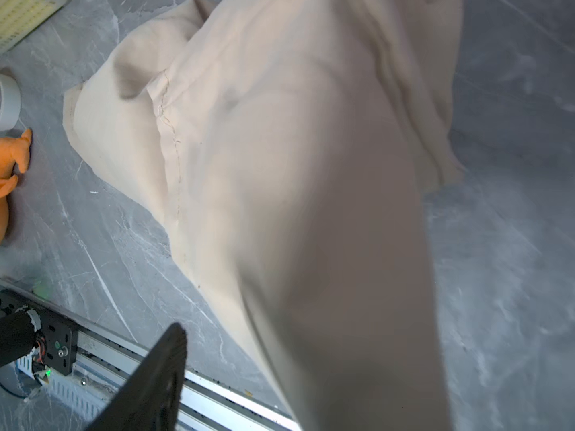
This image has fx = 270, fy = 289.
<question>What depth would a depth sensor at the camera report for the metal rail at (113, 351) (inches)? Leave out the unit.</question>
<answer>14.4</answer>
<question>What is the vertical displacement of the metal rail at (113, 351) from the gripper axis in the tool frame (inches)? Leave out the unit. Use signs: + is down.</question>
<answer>+10.6</answer>
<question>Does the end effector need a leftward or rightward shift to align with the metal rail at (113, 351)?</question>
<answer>left</answer>
